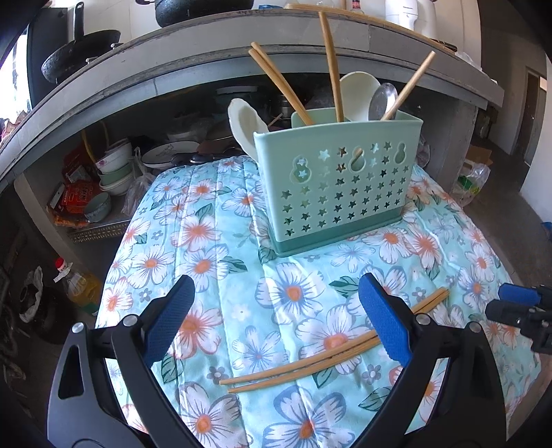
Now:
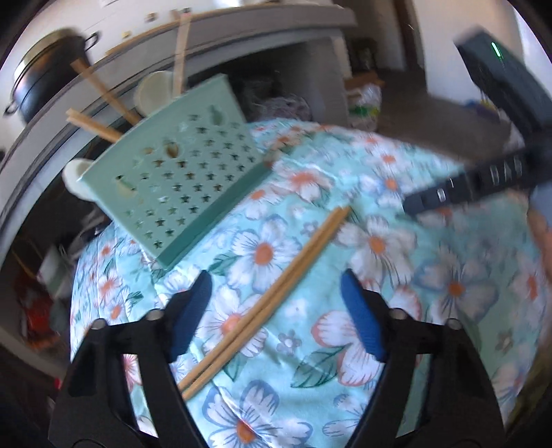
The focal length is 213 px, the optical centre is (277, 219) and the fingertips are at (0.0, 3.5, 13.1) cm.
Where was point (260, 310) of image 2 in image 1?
[364, 341]
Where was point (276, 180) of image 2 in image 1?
[406, 232]
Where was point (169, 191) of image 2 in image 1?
[331, 195]
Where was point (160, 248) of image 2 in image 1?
[289, 236]
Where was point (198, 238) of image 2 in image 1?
[323, 244]
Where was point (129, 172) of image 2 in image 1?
[312, 160]
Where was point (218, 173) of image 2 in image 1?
[372, 201]
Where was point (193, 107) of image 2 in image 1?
[392, 136]
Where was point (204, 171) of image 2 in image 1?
[364, 194]
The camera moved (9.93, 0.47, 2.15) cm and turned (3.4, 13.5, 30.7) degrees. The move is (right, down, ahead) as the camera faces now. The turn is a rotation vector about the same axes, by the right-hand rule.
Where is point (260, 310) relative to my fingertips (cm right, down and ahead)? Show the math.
In image 1: (364, 341)
Lens distortion: too large to triangulate
Depth ~ 14.4 cm
Right of the camera ~ -1.2 cm
Down from the camera ~ 6.7 cm
From the fingertips = (right, down, depth) - fingertips = (-1.2, 6.7, 14.4) - (0.0, 3.5, 13.1) = (-1.2, 3.2, 1.3) cm
If I closed now, would that point be between the fingertips? no
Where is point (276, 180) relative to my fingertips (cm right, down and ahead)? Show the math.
In image 1: (406, 232)
Lens distortion: too large to triangulate
Depth ~ 24.6 cm
Right of the camera = (x - centre x) * depth / focal length = (276 - 277) * 24.6 / 213 = -0.1 cm
Down from the camera = (y - centre y) * depth / focal length = (180 - 219) * 24.6 / 213 = -4.5 cm
From the fingertips = (right, down, depth) - fingertips = (-0.1, -4.5, 24.6) - (0.0, 3.5, 13.1) = (-0.1, -8.0, 11.5) cm
If I closed now, would that point be between the fingertips? no
